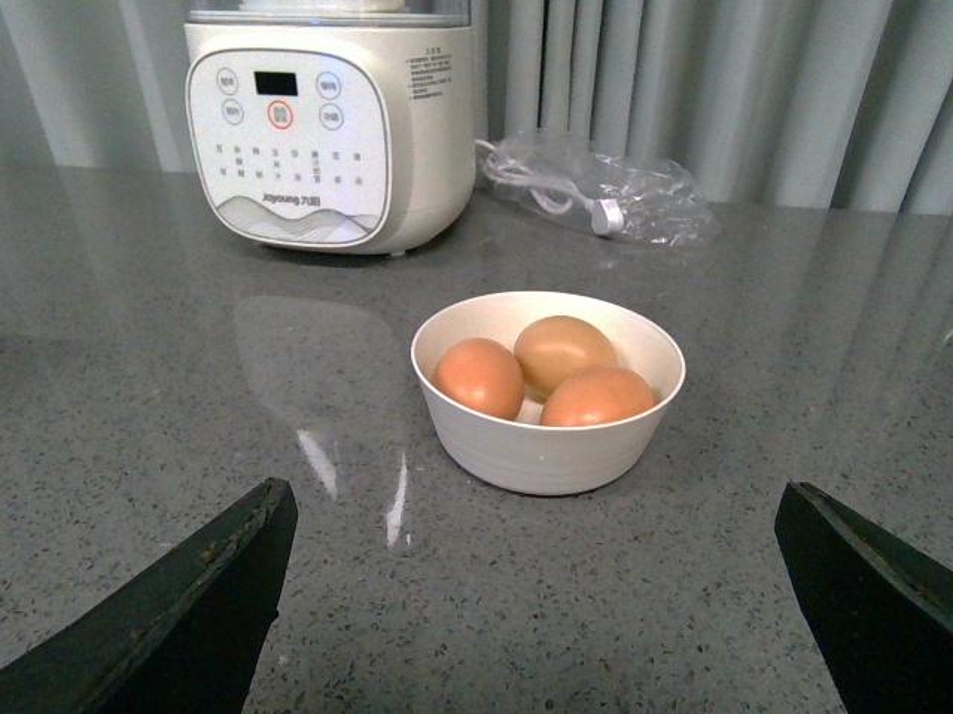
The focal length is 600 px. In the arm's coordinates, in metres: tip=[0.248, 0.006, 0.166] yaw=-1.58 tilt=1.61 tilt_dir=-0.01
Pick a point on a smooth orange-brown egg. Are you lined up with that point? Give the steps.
Smooth orange-brown egg: pixel (560, 345)
Spot straight below the gripper: below the image
Error right in the image: about 0.029 m
Error up in the image: about 0.174 m
Image right, in the arm's axes = (cos(yaw), sin(yaw)) = (cos(-1.58), sin(-1.58)) = (-0.009, -1.000)
Image up, in the arm's axes = (-sin(yaw), cos(yaw)) = (1.000, -0.009)
Move = error right * image right + error up * image up = 0.029 * (-0.009, -1.000) + 0.174 * (1.000, -0.009) = (0.174, -0.031) m
Goal = tip + move = (0.248, 0.006) + (0.174, -0.031) = (0.422, -0.025) m
Length of the move = sqrt(0.174^2 + (-0.031)^2) = 0.177 m
Lined up (within 0.02 m)? 0.177 >= 0.02, so no
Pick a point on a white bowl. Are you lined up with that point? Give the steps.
White bowl: pixel (524, 457)
Spot straight below the gripper: below the image
Error right in the image: about 0.009 m
Error up in the image: about 0.109 m
Image right, in the arm's axes = (cos(yaw), sin(yaw)) = (cos(-1.58), sin(-1.58)) = (-0.009, -1.000)
Image up, in the arm's axes = (-sin(yaw), cos(yaw)) = (1.000, -0.009)
Move = error right * image right + error up * image up = 0.009 * (-0.009, -1.000) + 0.109 * (1.000, -0.009) = (0.109, -0.010) m
Goal = tip + move = (0.248, 0.006) + (0.109, -0.010) = (0.357, -0.004) m
Length of the move = sqrt(0.109^2 + (-0.010)^2) = 0.109 m
Lined up (within 0.02 m)? 0.109 >= 0.02, so no
